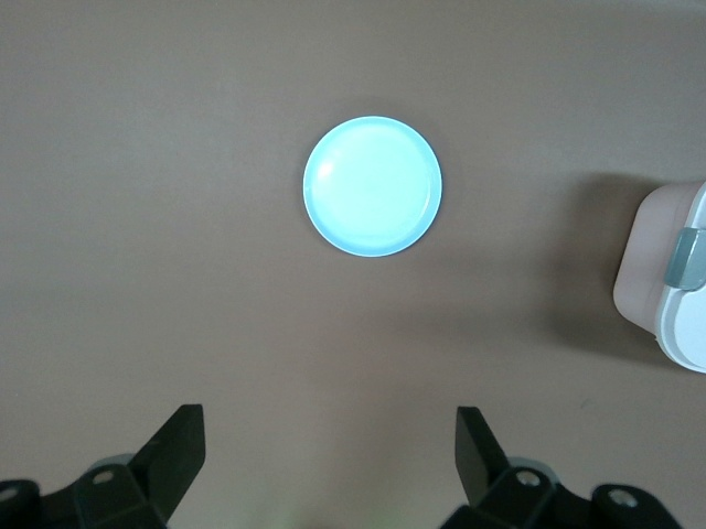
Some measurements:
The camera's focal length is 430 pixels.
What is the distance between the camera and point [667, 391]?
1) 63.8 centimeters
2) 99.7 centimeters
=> 1)
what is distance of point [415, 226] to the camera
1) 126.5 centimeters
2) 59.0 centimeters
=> 2)
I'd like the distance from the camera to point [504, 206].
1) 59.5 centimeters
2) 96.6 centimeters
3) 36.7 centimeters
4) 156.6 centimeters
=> 1)
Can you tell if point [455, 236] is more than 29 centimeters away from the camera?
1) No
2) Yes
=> 2)
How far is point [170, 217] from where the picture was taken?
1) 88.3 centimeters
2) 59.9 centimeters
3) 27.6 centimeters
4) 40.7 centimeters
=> 2)
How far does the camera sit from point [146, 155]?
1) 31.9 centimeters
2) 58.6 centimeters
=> 2)
